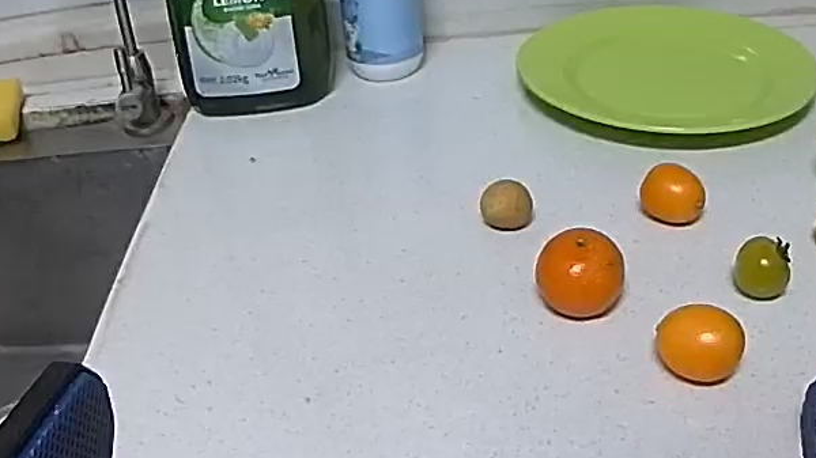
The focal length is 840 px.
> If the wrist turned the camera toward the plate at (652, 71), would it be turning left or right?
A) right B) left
A)
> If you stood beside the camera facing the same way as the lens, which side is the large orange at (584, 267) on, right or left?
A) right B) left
A)
